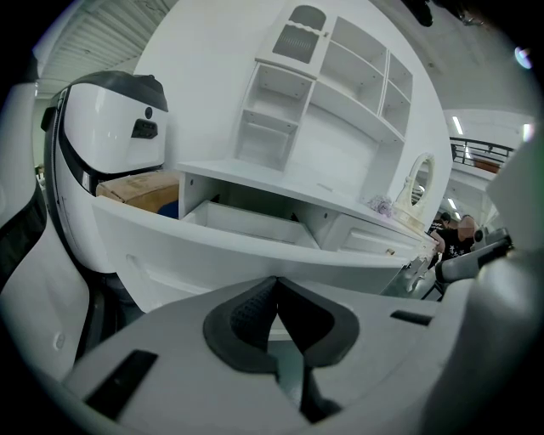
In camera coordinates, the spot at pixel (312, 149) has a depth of 783 mm.
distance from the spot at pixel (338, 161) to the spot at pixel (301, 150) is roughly 293 mm
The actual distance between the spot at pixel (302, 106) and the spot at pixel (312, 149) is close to 306 mm.
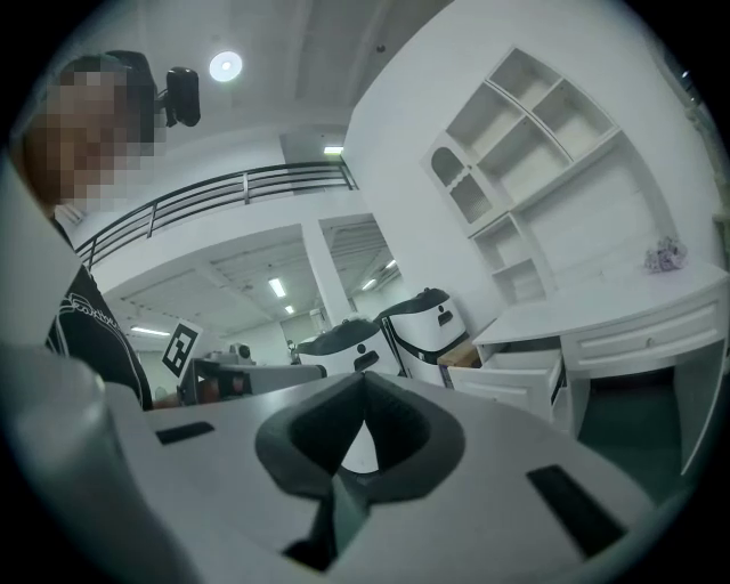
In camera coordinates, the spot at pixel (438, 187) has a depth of 998 mm.
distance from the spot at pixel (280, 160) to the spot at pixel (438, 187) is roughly 2899 mm
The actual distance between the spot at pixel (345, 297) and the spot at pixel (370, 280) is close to 4054 mm.
